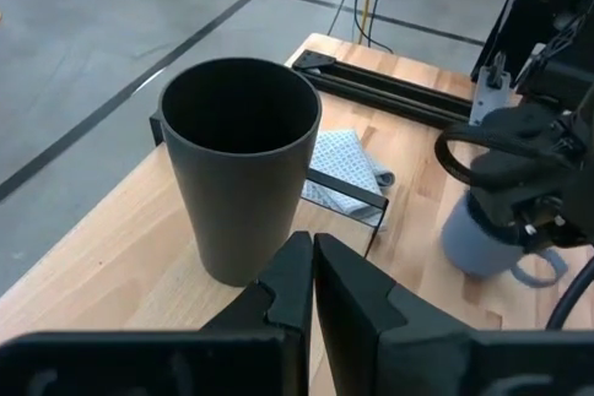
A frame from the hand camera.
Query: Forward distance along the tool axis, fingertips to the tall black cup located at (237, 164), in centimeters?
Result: 7.5 centimeters
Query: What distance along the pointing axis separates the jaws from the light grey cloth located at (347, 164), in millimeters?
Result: 377 millimeters
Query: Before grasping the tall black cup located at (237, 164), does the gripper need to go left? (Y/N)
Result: Y
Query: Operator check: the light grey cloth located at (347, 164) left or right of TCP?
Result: right
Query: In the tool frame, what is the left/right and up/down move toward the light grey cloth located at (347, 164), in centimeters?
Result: 7.6 centimeters right, then 9.7 centimeters down
